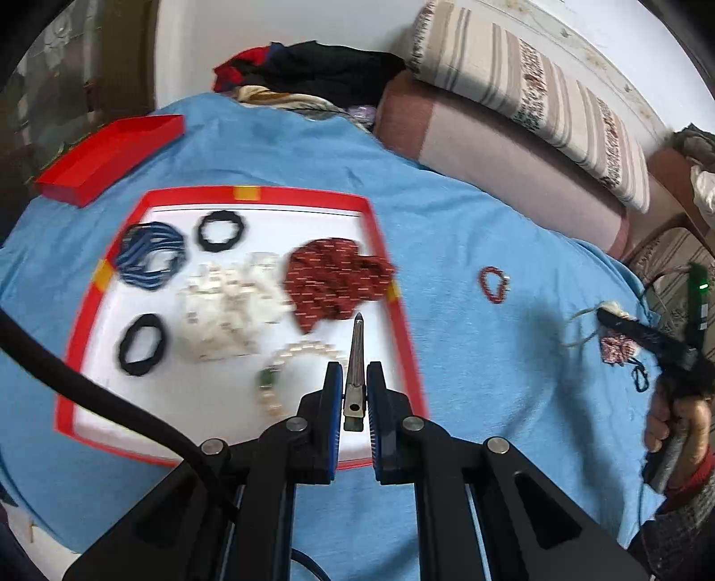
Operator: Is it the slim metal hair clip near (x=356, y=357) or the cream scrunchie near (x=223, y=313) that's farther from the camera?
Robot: cream scrunchie
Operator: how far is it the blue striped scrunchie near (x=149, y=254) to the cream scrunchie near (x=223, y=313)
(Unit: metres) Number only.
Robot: 0.132
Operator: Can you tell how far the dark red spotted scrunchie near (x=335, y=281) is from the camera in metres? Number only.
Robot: 0.218
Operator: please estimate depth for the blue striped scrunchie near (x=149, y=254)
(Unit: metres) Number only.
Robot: 0.210
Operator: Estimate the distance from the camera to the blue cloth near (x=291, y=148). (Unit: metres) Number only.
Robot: 0.394
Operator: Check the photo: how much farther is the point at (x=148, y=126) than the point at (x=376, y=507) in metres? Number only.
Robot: 0.185
